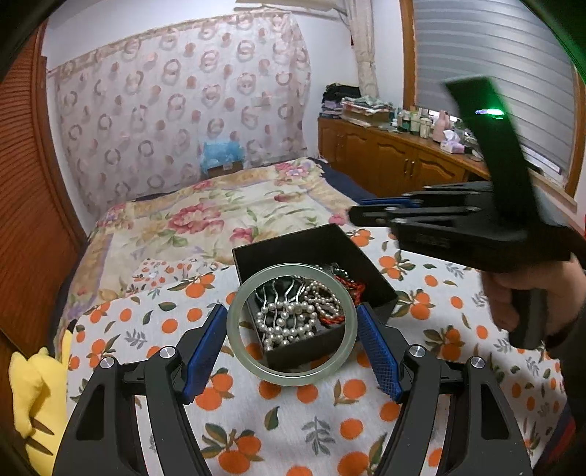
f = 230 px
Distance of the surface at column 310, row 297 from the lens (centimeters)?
Approx. 24.4cm

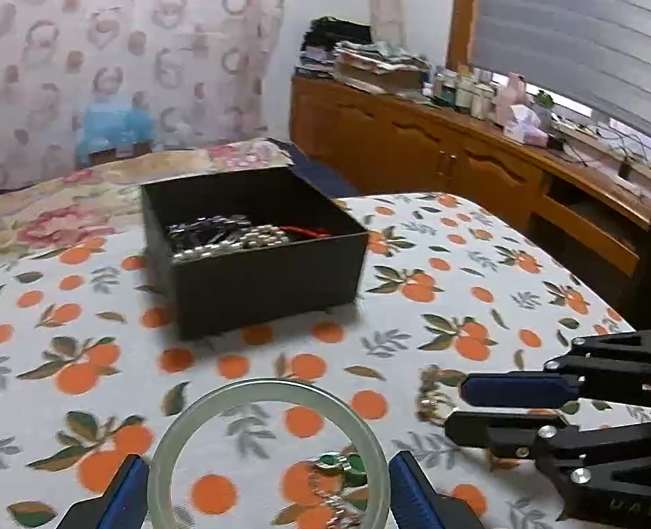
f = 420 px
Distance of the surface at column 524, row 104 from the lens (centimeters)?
Approx. 146.7cm

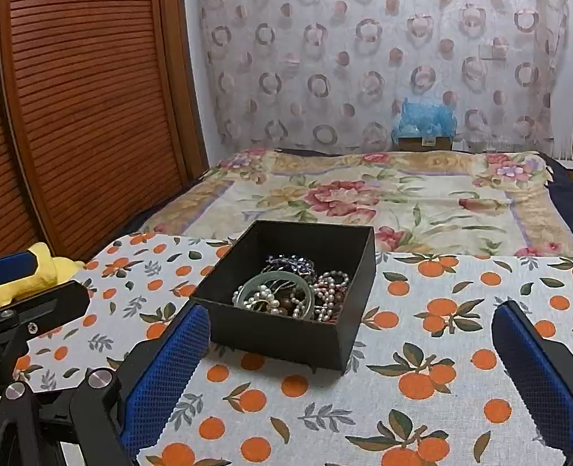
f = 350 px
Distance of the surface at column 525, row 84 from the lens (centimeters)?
Approx. 153.6cm

